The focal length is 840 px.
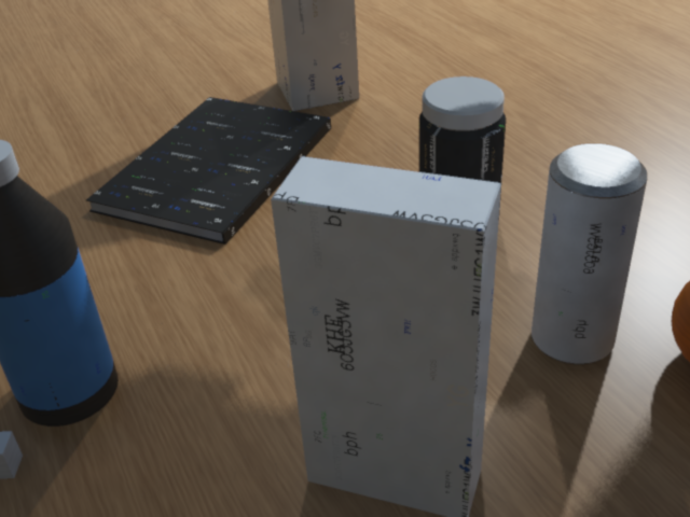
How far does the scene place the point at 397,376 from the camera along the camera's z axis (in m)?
0.393

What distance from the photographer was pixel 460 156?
1.925 ft

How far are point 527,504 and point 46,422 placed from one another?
28.9 cm

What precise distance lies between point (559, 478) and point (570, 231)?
13.8 cm

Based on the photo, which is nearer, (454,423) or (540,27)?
(454,423)

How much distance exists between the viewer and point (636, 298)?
57.5 cm

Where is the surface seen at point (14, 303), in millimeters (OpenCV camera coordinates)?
(-178, 24, 452)

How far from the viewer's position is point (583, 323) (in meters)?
0.503

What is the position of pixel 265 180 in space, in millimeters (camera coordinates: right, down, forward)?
(-66, -65, 700)

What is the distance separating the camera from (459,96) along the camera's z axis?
58.8cm

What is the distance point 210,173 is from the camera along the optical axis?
0.713 meters

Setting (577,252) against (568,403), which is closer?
(577,252)

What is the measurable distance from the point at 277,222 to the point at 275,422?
0.186 m

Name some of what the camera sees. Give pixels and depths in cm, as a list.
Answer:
- book [211, 169]: 71.9 cm
- box [389, 326]: 37.5 cm
- bottle [30, 290]: 45.0 cm

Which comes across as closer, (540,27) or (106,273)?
(106,273)

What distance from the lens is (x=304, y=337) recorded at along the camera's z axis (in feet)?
1.305

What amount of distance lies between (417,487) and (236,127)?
1.433 ft

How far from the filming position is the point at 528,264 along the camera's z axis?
612mm
